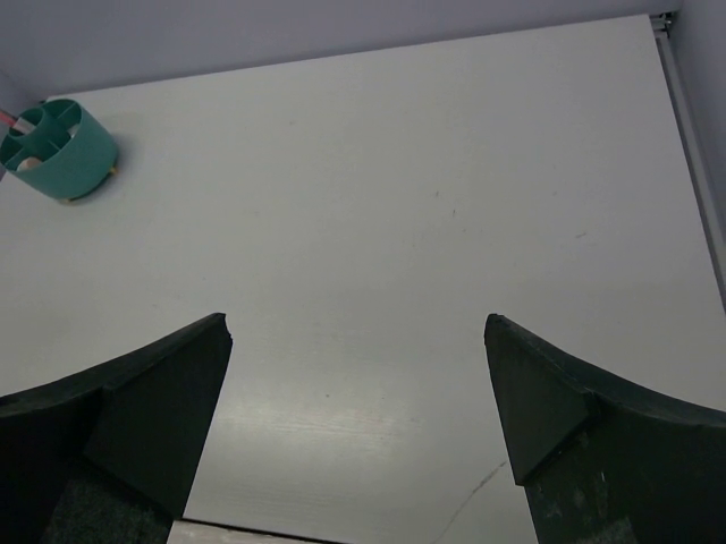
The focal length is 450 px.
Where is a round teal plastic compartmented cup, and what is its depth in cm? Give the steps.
Location: (79, 161)
Edges: (32, 185), (89, 114)
Size in the image = √((89 − 32)² + (185 − 114)²) = 91 px
Real size ≈ 13.7 cm
Depth = focal length × real size / size in the image = 450 × 13.7 / 91 = 67.7 cm
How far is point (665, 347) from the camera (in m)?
0.431
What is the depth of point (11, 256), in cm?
71.1
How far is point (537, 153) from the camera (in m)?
0.566
